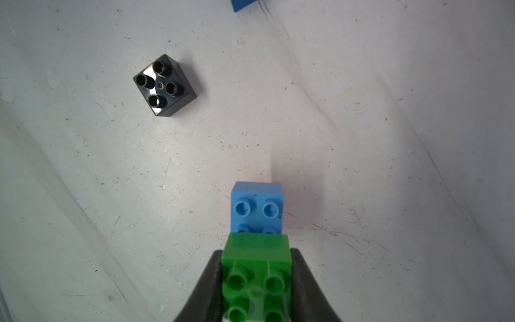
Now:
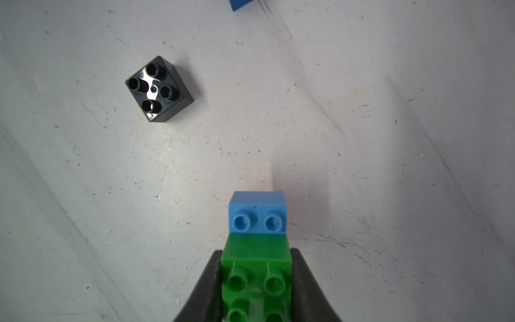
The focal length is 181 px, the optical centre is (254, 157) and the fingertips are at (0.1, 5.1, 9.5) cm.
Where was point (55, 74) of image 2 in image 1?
[66, 70]
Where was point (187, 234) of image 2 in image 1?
[189, 222]
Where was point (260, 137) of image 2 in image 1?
[258, 132]
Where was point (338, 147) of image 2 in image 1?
[332, 142]
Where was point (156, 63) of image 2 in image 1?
[162, 60]
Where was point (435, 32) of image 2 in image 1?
[424, 36]
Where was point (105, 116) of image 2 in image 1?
[113, 110]
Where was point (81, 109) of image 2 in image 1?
[91, 103]
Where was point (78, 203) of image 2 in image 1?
[87, 191]
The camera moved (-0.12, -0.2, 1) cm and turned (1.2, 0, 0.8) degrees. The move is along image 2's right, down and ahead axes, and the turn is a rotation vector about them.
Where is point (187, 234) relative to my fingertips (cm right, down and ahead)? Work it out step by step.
In image 1: (189, 222)
Lens distortion: small
With the camera's turn undone = (189, 222) rotated by (-1.2, 0, -0.8) degrees = (189, 227)
Disparity in y = 227 − 234 = -7 px, too small to triangulate
Estimated depth ≈ 16.4 cm
Right of the camera ≈ -6.0 cm
Down from the camera ≈ 6.5 cm
From the fingertips = (right, down, depth) − fingertips = (-6.0, 6.5, 16.4) − (0.1, 5.1, 9.5) = (-6.1, 1.4, 6.9) cm
Is that point where the fingertips would close? no
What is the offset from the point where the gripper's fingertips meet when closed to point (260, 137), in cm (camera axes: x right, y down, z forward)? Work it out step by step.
In image 1: (258, 132)
Lens distortion: small
With the camera's turn undone = (258, 132) rotated by (-1.2, 0, -0.8) degrees = (258, 136)
Disparity in x = 258 − 260 = -2 px, too small to triangulate
Estimated depth ≈ 14.8 cm
Right of the camera = (x − centre x) × depth / focal length = (260 − 254) × 14.8 / 181 = 0.5 cm
Down from the camera = (y − centre y) × depth / focal length = (137 − 157) × 14.8 / 181 = -1.6 cm
From the fingertips = (right, down, depth) − fingertips = (0.5, -1.6, 14.8) − (0.1, 5.1, 9.5) = (0.4, -6.7, 5.3) cm
Is that point where the fingertips would close? no
